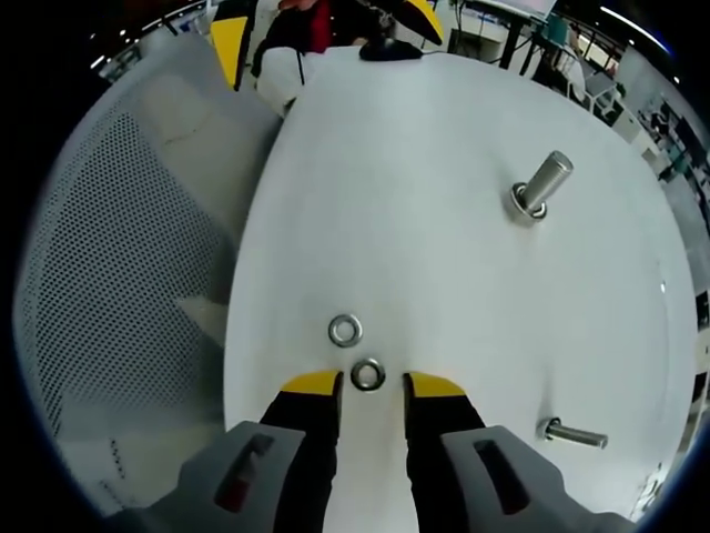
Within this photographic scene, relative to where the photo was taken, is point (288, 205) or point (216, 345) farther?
point (288, 205)

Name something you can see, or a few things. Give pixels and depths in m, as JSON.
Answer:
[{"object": "large bolt", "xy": [541, 183], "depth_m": 0.115}, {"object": "washer", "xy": [367, 374], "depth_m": 0.118}]

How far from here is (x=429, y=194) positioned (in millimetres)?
158

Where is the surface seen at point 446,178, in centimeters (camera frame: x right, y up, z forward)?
(6.5, 7.2, 16.4)

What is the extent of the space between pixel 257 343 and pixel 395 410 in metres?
0.087

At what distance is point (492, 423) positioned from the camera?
4.08 inches

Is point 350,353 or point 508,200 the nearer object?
point 350,353

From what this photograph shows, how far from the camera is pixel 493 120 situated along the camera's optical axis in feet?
0.659

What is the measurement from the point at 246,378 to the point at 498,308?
0.159 meters

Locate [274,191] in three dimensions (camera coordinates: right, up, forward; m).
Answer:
(-0.067, 0.060, 0.162)

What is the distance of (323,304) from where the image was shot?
5.20 inches

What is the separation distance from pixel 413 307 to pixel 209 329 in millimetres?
132

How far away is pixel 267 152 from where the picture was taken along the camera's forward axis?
0.195 m

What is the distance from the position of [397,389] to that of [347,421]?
0.107ft

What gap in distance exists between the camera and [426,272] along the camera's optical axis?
13.8cm

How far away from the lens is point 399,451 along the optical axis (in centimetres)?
10.1

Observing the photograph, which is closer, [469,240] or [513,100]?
[469,240]

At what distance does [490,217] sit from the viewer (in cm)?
15.2
